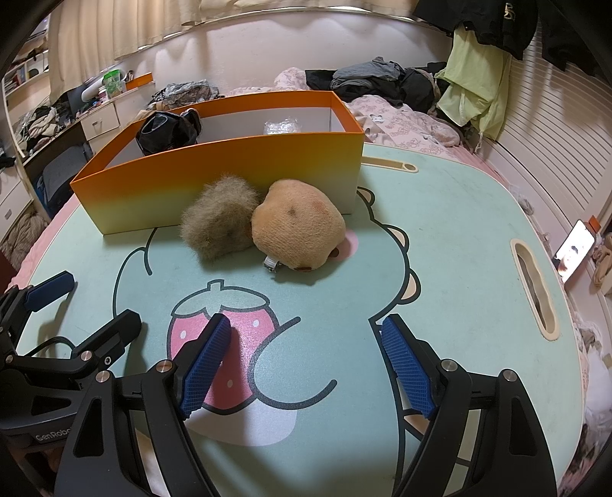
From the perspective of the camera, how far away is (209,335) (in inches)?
3.59

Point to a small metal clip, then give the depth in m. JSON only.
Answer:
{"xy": [271, 264], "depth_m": 0.130}

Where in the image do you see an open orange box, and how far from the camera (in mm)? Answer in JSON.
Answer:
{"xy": [230, 168], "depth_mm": 135}

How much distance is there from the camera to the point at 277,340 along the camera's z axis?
0.379 feet

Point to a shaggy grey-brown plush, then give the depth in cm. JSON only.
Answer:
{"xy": [218, 226], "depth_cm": 12.5}

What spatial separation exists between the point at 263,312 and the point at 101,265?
15.3 cm

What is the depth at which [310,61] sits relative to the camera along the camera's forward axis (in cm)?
96.2

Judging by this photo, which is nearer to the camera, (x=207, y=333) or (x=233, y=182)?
(x=207, y=333)

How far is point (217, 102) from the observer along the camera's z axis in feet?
0.647

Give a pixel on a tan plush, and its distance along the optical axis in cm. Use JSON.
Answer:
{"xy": [298, 229], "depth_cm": 12.3}

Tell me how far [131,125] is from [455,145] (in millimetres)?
1073

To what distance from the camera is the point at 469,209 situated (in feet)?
0.612

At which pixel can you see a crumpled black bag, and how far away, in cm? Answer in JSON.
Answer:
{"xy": [168, 128], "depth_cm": 14.4}

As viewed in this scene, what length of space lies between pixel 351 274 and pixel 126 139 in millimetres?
276

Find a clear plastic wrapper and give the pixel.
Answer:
(281, 126)

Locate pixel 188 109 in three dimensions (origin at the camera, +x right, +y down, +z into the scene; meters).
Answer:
(-0.119, -0.151, 0.186)

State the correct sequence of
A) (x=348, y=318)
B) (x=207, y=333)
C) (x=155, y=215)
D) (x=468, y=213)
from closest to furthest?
(x=207, y=333) → (x=348, y=318) → (x=155, y=215) → (x=468, y=213)

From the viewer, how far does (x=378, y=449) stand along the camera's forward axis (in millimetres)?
77

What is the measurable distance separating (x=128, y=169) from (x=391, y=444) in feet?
0.734

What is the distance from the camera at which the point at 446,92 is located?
2.332 feet

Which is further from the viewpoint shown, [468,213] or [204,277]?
[468,213]

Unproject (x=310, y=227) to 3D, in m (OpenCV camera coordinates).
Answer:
(0.003, -0.015, 0.125)

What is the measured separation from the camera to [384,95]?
77.0 cm
